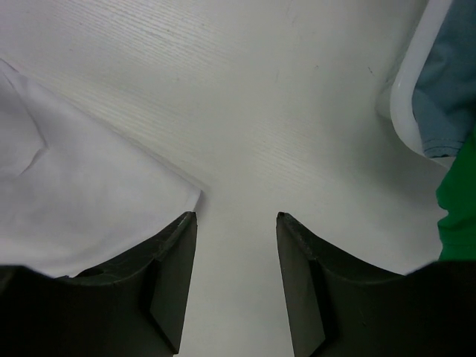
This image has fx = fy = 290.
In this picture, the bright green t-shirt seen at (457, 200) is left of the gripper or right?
Right
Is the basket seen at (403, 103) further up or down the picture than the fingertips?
Up
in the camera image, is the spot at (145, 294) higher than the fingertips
No
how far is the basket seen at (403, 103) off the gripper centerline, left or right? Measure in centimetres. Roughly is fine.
Right 11 centimetres
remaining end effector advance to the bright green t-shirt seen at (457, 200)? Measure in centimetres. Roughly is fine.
Around 2 centimetres
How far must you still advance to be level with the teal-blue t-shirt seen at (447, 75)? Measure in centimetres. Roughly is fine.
Around 9 centimetres
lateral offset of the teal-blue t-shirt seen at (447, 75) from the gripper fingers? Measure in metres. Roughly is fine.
Right 0.14 metres
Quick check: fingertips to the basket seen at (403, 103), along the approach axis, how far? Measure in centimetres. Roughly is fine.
Around 8 centimetres
